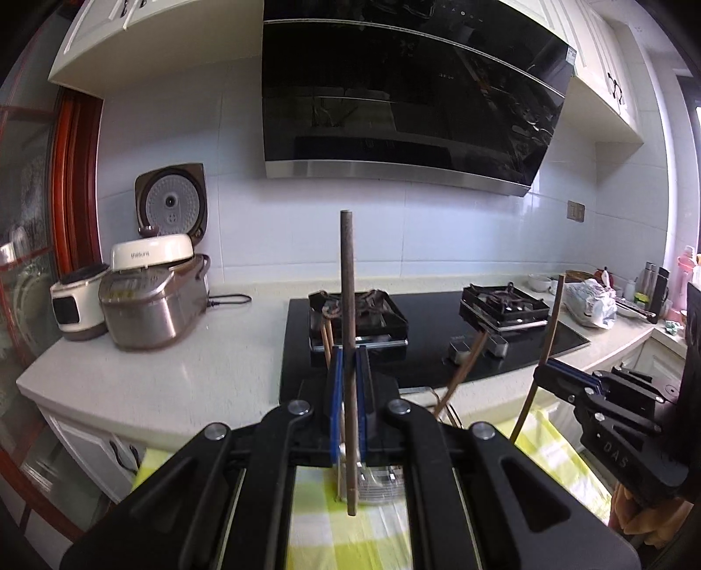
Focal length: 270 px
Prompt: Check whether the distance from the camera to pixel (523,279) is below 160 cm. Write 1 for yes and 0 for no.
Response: 1

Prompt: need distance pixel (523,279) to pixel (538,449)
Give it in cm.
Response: 81.7 cm.

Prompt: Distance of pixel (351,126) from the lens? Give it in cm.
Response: 59.9 cm.

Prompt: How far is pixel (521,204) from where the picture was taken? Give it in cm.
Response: 92.2 cm.

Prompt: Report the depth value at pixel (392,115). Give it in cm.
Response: 58.3 cm.

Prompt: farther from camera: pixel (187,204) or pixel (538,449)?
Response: Pixel (187,204).

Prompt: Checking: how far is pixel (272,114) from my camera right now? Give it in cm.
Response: 54.6 cm.

